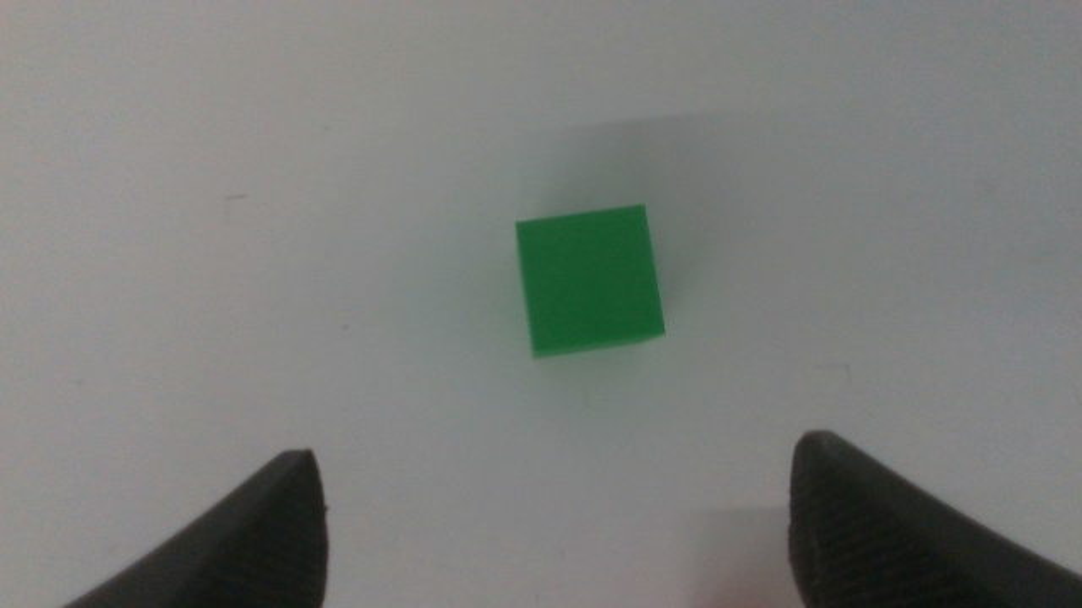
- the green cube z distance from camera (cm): 28
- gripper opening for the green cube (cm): 5
